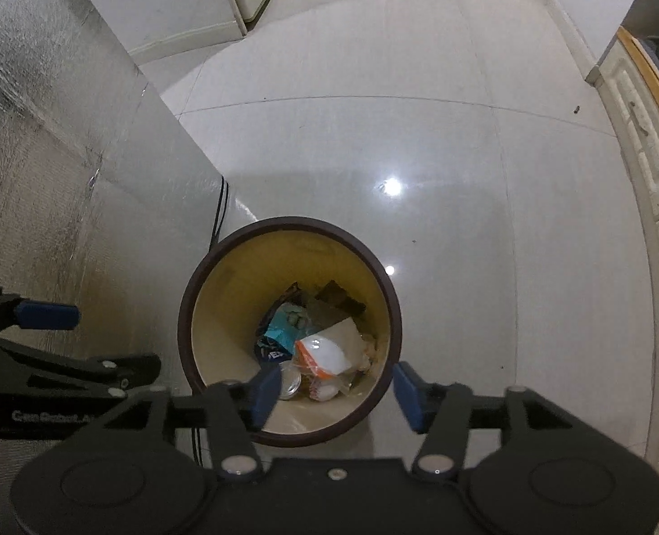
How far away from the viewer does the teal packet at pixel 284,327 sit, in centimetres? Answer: Around 49.2 centimetres
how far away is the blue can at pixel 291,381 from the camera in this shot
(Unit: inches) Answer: Around 18.4 inches
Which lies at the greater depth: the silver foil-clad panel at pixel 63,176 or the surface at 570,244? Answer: The surface at 570,244
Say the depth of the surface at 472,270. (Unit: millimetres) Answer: Around 582 millimetres
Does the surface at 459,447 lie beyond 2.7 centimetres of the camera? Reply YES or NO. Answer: YES
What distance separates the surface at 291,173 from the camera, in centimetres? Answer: Around 67.5 centimetres
